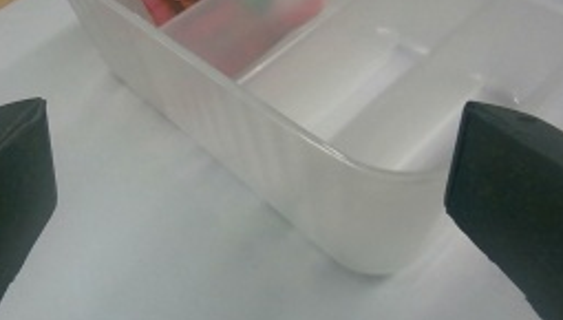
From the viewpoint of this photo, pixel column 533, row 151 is 0.09 metres away.
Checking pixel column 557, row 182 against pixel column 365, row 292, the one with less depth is pixel column 557, row 182.
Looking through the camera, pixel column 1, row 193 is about 0.07 metres away.
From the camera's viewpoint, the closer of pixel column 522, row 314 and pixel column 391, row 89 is pixel column 522, row 314.
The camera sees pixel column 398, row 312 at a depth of 0.20 metres.
